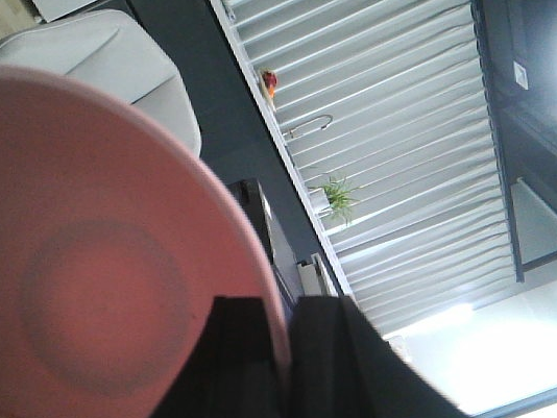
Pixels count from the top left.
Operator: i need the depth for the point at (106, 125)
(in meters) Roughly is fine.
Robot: 0.13
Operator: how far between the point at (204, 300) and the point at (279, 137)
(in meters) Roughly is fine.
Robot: 3.26
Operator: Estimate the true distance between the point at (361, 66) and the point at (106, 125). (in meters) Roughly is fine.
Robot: 3.75
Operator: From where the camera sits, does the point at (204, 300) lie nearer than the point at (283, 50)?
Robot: Yes
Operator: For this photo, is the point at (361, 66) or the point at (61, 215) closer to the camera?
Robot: point at (61, 215)
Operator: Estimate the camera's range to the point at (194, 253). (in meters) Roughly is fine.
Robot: 0.15
